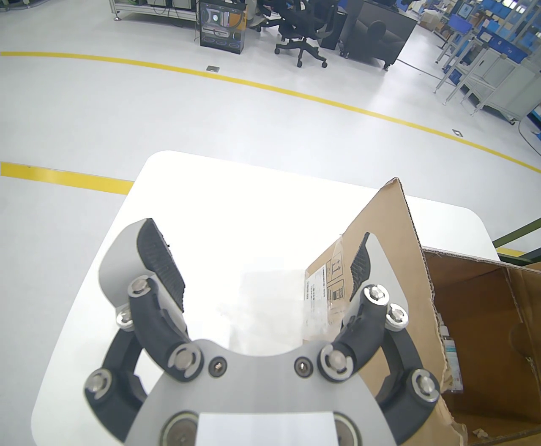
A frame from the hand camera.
<question>Estimate the camera's range to point (428, 123).</question>
<answer>215 cm from the camera.</answer>
<question>Estimate the distance that separates point (282, 20) and point (172, 182).</question>
<answer>Roughly 292 cm.</answer>
<question>Estimate the distance between the camera and point (441, 375).</question>
<answer>The depth is 10 cm.</answer>
<question>How much distance separates the camera from point (250, 172)?</question>
<answer>Its depth is about 52 cm.</answer>
